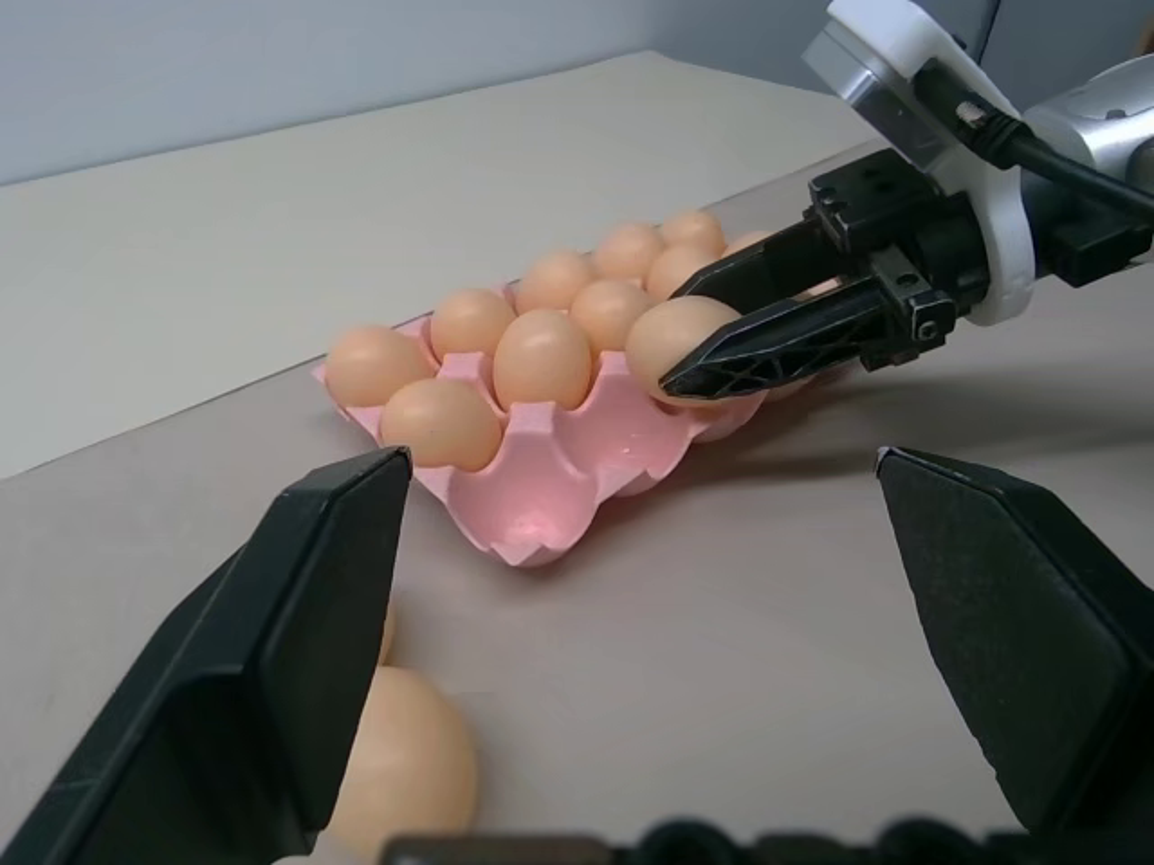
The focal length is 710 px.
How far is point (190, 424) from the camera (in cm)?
30.6
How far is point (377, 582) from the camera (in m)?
0.086
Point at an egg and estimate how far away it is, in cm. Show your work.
Pixel: (543, 361)
Opposite edges: (494, 359), (592, 359)
Size in the image = 592 - 494 = 98 px
Physical size ≈ 3.8 cm
Distance = focal length · physical size / size in the image = 710 · 3.8 / 98 = 27.5 cm
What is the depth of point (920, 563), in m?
0.093
